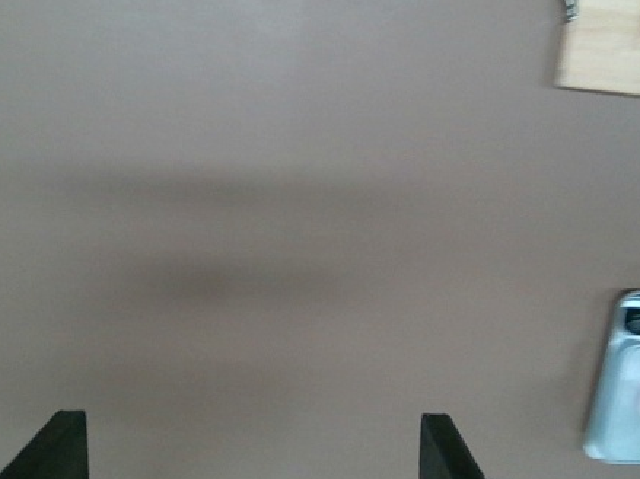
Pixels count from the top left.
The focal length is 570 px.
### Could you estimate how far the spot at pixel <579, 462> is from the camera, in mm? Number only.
682

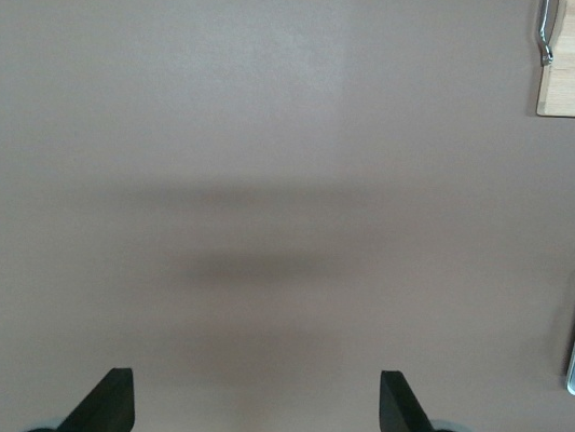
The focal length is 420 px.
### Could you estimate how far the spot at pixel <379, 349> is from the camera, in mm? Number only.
592

